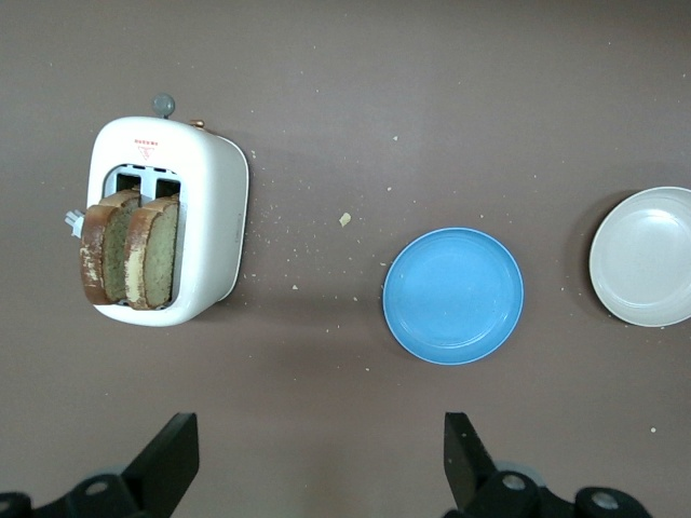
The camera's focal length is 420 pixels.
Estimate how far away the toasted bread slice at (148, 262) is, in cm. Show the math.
True size ≈ 10.3 cm
Endpoints: (145, 308), (153, 201)
Apparent size = sqrt((153 - 145)^2 + (308 - 201)^2) = 107 px
Distance from the camera = focal length * true size / apparent size = 420 * 10.3 / 107 = 40.4 cm
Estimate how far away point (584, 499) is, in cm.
9.6
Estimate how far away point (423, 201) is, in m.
0.59
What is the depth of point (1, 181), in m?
0.59
